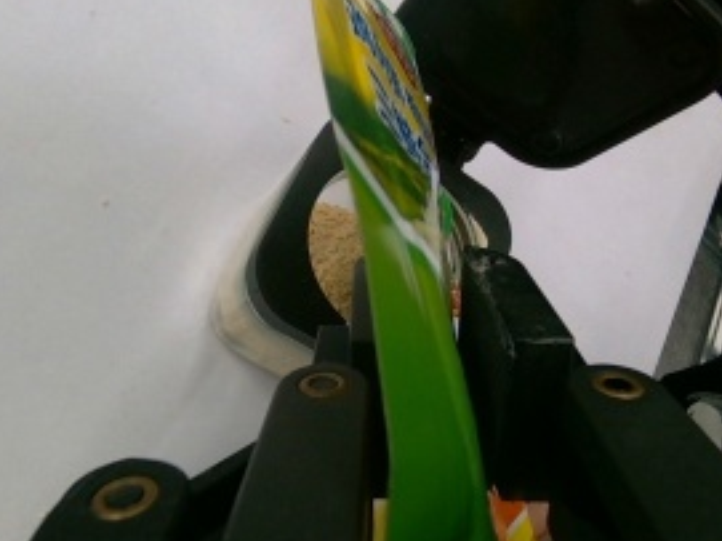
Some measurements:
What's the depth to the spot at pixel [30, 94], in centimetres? 22.1 cm
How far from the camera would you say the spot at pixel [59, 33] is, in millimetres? 230 mm
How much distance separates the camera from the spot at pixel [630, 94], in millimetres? 151 mm
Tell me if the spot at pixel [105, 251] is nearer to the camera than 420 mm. yes
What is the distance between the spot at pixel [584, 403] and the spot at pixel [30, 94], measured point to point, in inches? 9.0 in
